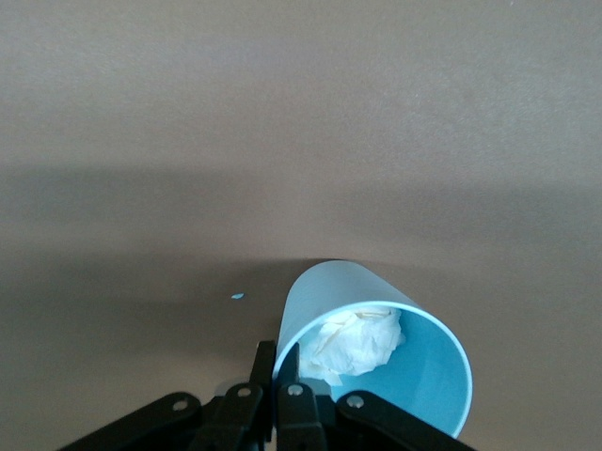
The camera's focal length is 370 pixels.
Depth reading at pixel [439, 393]? I need it in cm. Just the number.
=> 14.9
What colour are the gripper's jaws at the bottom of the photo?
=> The gripper's jaws are black.
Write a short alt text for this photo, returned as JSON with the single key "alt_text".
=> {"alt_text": "A black gripper at the rim of a light blue cup lying on its side with crumpled white material inside, on a plain greyish-brown surface."}
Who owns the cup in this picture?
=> The photo can't show who owns the cup, so I can't tell.
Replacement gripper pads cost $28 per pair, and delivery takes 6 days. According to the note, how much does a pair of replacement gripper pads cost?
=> $28 per pair
